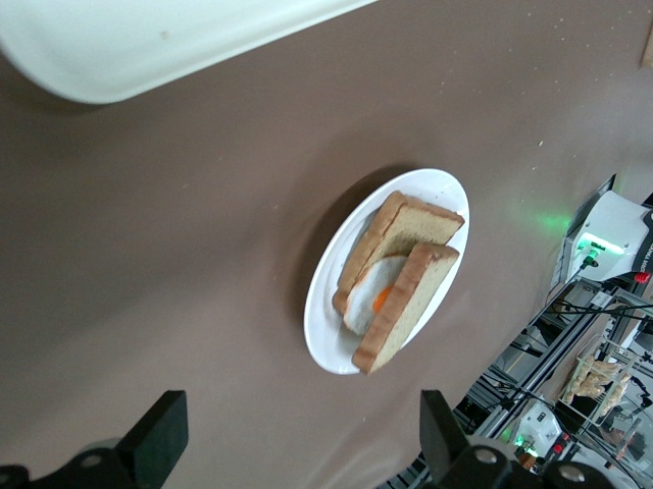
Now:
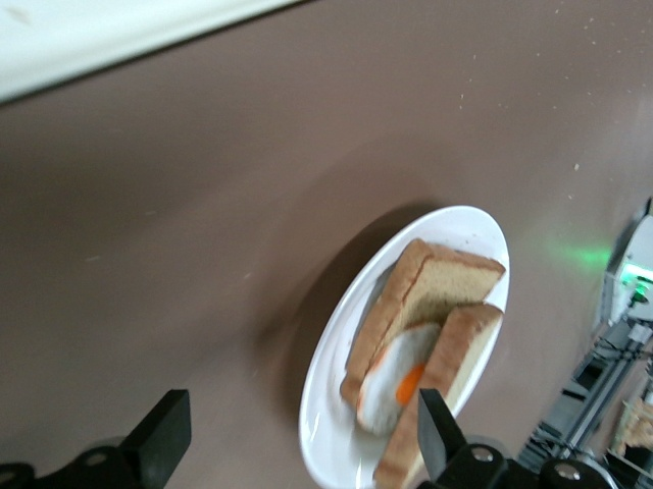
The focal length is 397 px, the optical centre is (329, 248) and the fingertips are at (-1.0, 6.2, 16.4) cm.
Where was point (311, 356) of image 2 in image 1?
[313, 272]
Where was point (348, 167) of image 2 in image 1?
[350, 134]
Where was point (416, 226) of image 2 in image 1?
[397, 181]
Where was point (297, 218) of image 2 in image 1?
[311, 169]
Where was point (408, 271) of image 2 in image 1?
[388, 214]
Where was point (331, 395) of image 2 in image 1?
[325, 303]
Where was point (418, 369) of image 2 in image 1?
[390, 287]
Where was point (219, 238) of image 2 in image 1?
[259, 179]
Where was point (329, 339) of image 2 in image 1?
[326, 260]
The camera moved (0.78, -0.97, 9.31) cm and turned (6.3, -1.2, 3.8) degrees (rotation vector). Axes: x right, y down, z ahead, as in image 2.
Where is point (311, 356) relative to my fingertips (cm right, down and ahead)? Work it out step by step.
In image 1: (313, 272)
Lens distortion: small
Without the rotation = (313, 272) rotated by (-6.3, 1.2, -3.8) degrees = (324, 317)
Disparity in y = 317 - 356 = -39 px
Pixels from centre = 317 - 248 = 69 px
Depth = (focal length * move down - pixels from centre * move ahead) / disparity = (397 * (-0.97) - 69 * 9.31) / (-39) = (-385.09 - 642.39) / (-39) = -1027.48 / (-39) = 26.3 cm
Right of the camera = (x - centre x) * depth / focal length = (311 - 329) * 26.3 / 397 = -1.2 cm
Down from the camera = (y - centre y) * depth / focal length = (356 - 248) * 26.3 / 397 = 7.2 cm
Offset = (right, down, depth) - fingertips = (-1.2, 7.2, 26.3) - (-1.0, 6.2, 16.4) = (-0.2, 1.0, 9.9) cm
Between the fingers? no
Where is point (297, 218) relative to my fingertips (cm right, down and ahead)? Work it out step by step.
In image 1: (311, 169)
Lens distortion: small
Without the rotation = (311, 169) rotated by (-6.3, 1.2, -3.8) degrees = (316, 215)
Disparity in x = 316 - 297 = 19 px
Pixels from centre = 316 - 329 = -13 px
Depth = (focal length * move right - pixels from centre * move ahead) / disparity = (397 * 0.78 - (-13) * 9.31) / 19 = (309.66 - (-121.03)) / 19 = 430.69 / 19 = 22.7 cm
Right of the camera = (x - centre x) * depth / focal length = (297 - 329) * 22.7 / 397 = -1.8 cm
Down from the camera = (y - centre y) * depth / focal length = (218 - 248) * 22.7 / 397 = -1.7 cm
Offset = (right, down, depth) - fingertips = (-1.8, -1.7, 22.7) - (-1.0, 6.2, 16.4) = (-0.8, -7.9, 6.3) cm
Between the fingers? no
